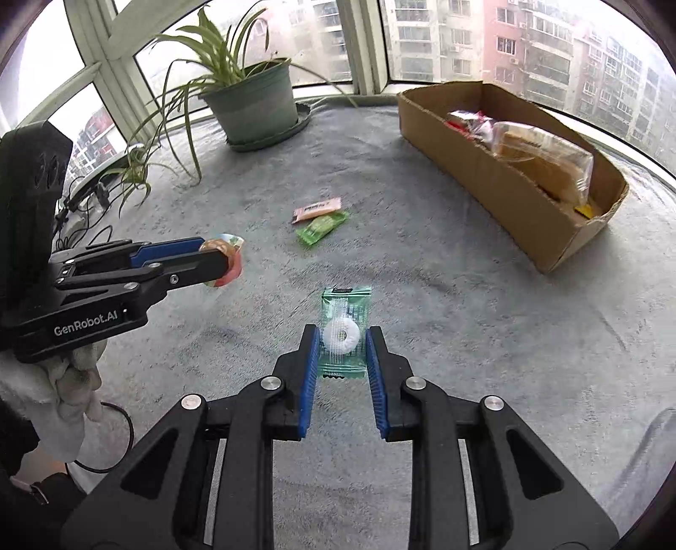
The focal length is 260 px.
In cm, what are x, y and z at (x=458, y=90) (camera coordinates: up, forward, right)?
(25.5, 26.5, 16.8)

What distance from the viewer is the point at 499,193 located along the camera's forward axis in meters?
0.180

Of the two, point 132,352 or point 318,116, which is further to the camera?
point 318,116

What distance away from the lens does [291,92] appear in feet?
1.058

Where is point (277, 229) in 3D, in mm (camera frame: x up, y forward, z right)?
(44, 247, -59)

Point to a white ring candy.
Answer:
(343,332)

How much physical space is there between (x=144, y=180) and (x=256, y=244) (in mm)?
318

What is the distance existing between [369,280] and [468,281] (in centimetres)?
7.7

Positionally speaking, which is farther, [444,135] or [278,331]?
[444,135]

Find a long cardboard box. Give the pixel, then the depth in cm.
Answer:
(502, 186), 17.2 cm

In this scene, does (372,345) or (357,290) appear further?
(357,290)

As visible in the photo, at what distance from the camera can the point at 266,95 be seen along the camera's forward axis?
0.286m

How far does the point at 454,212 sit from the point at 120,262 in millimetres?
277

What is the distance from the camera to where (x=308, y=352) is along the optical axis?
0.323 ft

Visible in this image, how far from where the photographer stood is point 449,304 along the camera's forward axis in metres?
0.174

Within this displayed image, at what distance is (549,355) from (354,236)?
187 millimetres

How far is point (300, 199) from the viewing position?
0.263 metres

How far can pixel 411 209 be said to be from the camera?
0.228 metres

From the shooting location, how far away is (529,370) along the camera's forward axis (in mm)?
135
